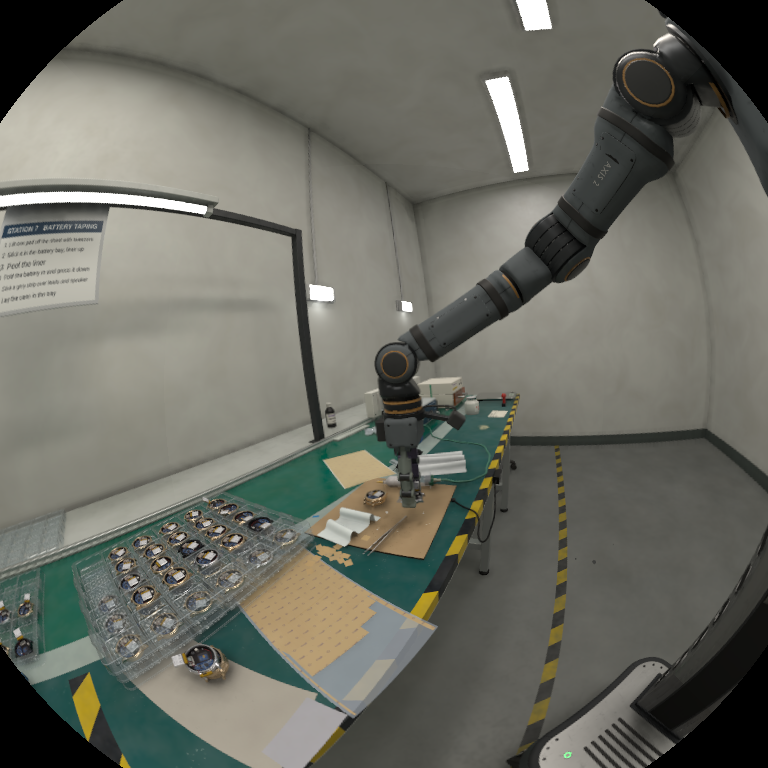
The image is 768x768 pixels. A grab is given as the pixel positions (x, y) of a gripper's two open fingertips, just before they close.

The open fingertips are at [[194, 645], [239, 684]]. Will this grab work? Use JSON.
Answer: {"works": true}

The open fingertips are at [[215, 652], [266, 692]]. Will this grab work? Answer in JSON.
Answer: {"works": false, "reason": "finger_hits_object"}

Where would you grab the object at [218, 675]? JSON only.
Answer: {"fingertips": [[186, 686], [230, 651]]}

